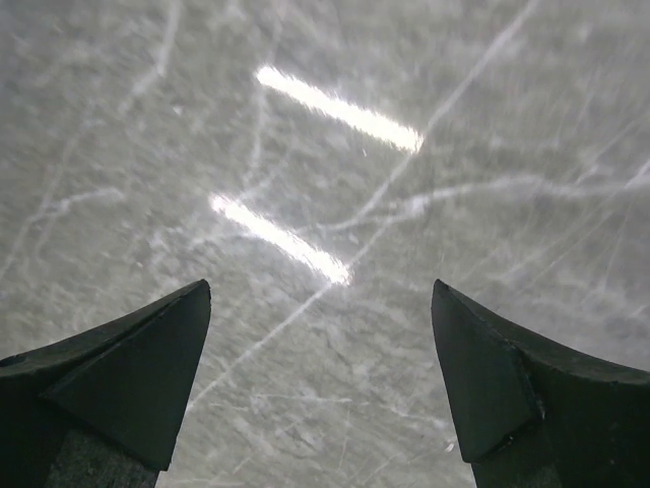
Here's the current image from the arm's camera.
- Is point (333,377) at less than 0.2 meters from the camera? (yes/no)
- No.
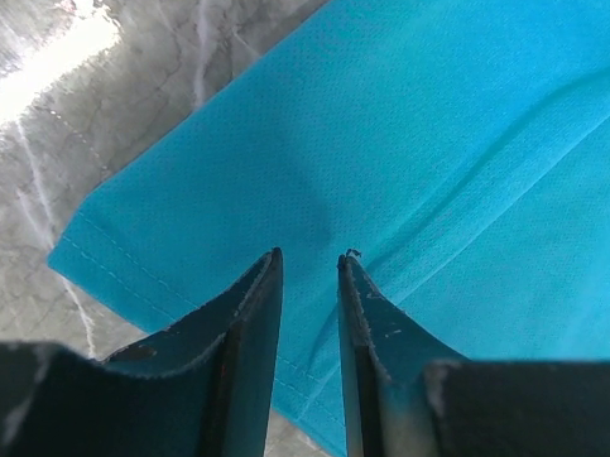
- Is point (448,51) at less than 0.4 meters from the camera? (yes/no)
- Yes.
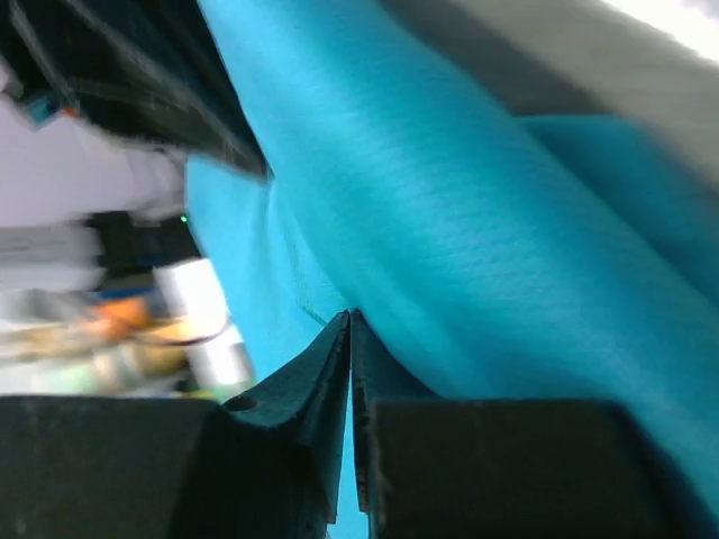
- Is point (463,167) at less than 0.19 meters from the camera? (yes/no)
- Yes.
